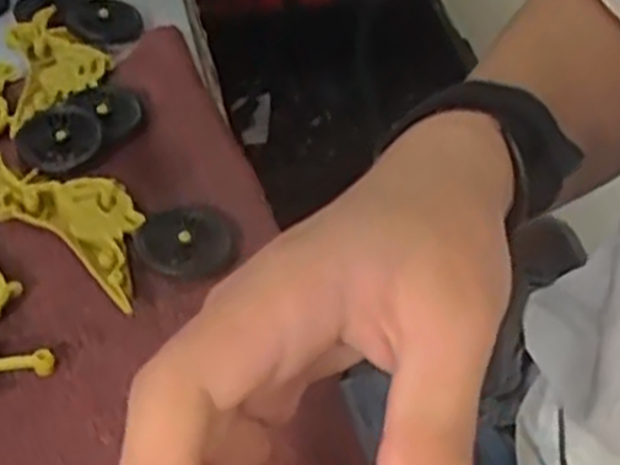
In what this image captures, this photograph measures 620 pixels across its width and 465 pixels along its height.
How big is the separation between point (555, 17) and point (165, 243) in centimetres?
17.6

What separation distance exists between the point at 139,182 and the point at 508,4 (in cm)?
124.0

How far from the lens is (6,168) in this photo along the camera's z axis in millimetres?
375

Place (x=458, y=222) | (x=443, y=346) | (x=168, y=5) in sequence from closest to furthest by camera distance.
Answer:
1. (x=443, y=346)
2. (x=458, y=222)
3. (x=168, y=5)

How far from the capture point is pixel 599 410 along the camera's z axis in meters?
0.327

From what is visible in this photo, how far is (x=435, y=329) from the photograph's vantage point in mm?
211

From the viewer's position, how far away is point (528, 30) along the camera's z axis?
0.377 m

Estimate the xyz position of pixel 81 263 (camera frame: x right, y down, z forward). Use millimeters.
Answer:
(-88, 12, 350)

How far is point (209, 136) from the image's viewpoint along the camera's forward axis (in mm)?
401

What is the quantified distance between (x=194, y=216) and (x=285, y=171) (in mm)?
773

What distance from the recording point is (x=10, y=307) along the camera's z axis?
1.096 ft

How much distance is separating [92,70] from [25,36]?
41 mm

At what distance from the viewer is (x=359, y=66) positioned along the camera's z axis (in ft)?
4.187

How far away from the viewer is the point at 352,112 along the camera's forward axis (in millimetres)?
1215

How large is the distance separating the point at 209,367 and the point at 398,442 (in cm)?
4.7

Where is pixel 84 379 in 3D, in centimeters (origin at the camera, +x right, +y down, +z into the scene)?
(-7.8, 5.1, 31.4)

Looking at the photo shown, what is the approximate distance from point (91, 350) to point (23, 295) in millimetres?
39

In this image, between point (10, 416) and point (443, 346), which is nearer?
point (443, 346)

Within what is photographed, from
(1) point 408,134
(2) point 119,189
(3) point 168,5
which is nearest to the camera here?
(1) point 408,134

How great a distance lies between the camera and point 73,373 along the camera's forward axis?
31.5 centimetres

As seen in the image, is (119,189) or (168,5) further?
(168,5)

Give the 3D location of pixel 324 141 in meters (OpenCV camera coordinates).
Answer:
(0.018, -0.115, 1.169)

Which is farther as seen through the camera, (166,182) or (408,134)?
(166,182)
